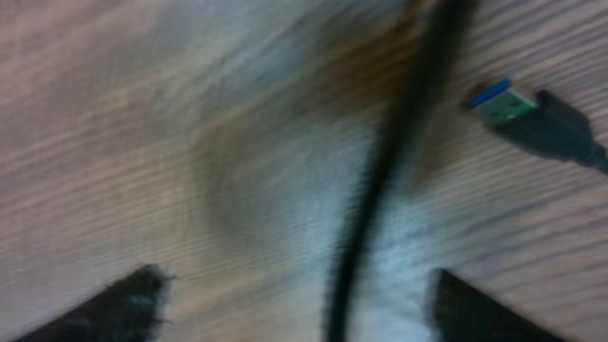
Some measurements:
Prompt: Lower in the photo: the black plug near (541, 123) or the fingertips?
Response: The fingertips.

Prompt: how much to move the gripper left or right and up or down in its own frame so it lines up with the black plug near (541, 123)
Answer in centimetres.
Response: 7.6cm right, 4.4cm up.

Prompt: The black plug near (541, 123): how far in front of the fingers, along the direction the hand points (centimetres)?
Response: Around 2.2cm.

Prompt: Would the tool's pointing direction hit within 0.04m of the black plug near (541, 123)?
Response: No.

